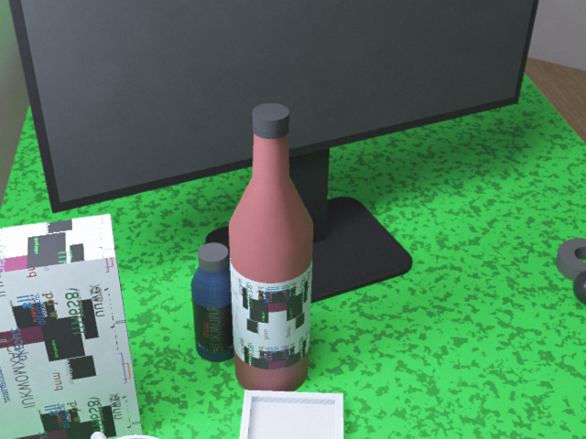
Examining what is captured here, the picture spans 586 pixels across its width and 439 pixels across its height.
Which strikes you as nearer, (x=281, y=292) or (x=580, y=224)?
(x=281, y=292)

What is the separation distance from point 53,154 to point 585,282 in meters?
0.586

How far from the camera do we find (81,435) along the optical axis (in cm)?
72.8

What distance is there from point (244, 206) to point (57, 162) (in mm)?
201

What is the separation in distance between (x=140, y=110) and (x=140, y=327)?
248 mm

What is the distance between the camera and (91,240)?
635 mm

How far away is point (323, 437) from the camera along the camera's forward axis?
747mm

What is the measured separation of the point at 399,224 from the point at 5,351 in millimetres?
544

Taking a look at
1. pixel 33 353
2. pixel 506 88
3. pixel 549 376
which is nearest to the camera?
pixel 33 353

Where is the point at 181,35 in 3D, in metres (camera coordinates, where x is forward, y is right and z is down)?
(0.739, -0.104, -0.172)

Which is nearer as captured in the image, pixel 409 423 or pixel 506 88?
pixel 409 423

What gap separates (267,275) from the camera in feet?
2.285

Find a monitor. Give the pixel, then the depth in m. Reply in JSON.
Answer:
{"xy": [226, 58], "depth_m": 0.773}

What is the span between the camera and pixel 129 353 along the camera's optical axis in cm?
68.4

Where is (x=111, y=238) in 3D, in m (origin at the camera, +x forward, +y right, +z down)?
(0.638, -0.147, 0.015)

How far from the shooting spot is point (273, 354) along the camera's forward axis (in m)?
0.754

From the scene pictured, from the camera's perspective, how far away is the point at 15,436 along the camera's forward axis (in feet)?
2.320

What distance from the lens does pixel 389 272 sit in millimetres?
935
